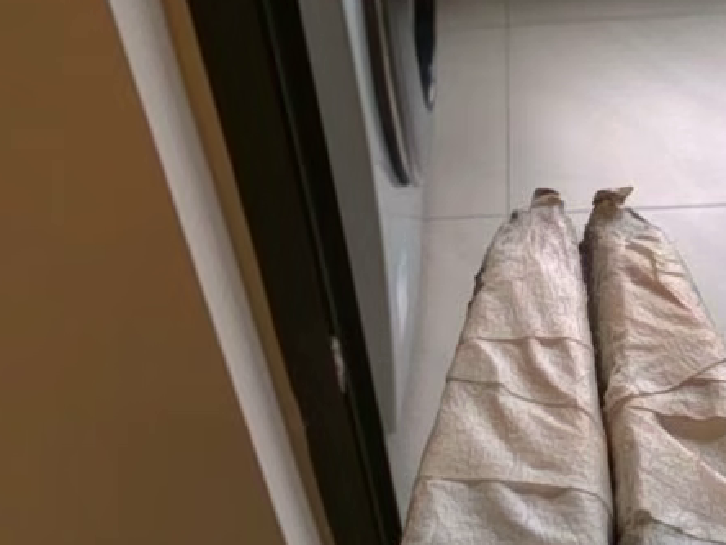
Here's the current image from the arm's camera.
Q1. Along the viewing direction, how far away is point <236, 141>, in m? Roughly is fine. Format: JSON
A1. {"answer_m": 0.60}

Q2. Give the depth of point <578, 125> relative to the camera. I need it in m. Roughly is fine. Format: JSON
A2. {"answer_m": 1.77}

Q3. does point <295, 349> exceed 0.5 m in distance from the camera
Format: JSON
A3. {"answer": true}

